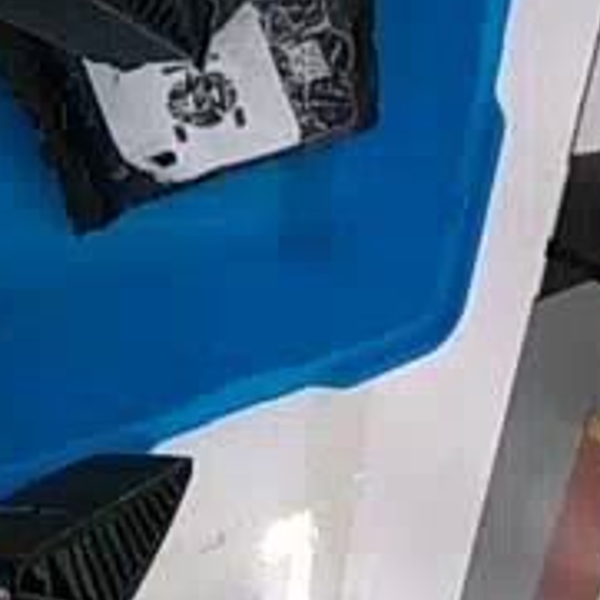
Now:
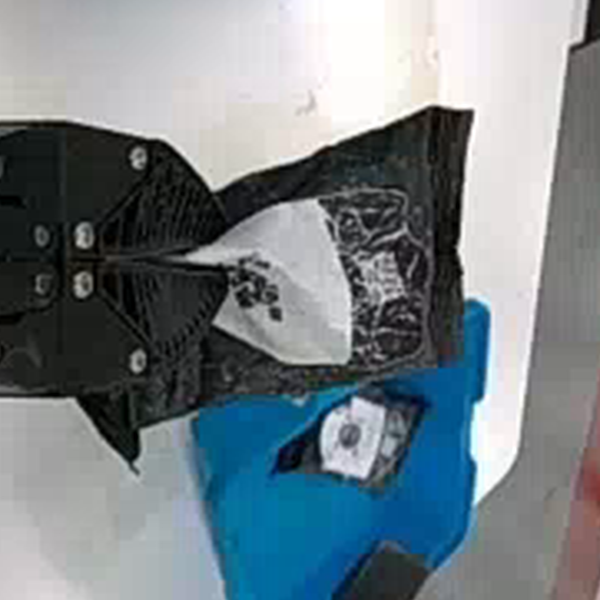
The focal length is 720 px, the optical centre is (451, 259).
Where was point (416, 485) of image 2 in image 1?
out of view
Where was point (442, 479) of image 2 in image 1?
out of view
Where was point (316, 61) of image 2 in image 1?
[230, 508]
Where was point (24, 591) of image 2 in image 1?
out of view
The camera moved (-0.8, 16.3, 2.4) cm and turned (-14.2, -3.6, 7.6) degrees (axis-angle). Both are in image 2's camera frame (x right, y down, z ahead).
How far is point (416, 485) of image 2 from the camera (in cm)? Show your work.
Match in image 1: out of view, so can't triangulate
Estimated depth ≈ 66.4 cm
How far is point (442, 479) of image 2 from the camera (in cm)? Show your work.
Match in image 1: out of view, so can't triangulate
Estimated depth ≈ 65.4 cm
